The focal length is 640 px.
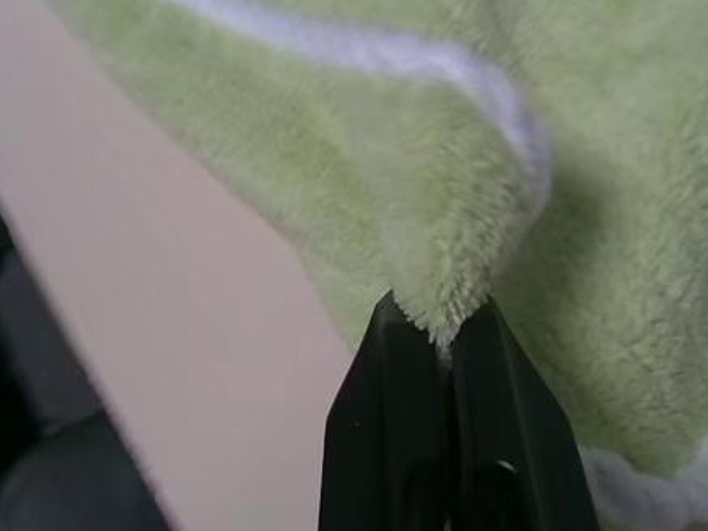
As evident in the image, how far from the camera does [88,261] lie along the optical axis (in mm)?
239

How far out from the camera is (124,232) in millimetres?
233

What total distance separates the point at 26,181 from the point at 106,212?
43mm

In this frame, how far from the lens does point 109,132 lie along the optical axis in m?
0.238

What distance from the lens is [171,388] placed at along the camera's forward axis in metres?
0.221

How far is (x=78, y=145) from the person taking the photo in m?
0.243

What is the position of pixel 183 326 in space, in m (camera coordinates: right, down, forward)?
(-0.058, 0.021, 0.220)

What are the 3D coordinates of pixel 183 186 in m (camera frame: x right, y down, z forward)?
(-0.059, -0.027, 0.224)

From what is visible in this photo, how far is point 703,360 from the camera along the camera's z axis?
0.135 meters

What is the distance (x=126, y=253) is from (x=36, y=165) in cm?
5.7

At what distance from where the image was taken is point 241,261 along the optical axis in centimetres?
21.2

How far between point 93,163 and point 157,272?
51mm

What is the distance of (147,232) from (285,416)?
8.2cm

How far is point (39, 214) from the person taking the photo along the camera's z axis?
0.250 m

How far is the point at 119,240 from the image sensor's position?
9.19 inches

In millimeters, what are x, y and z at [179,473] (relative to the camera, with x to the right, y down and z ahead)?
(-59, 71, 222)

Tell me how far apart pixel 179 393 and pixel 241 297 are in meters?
0.041
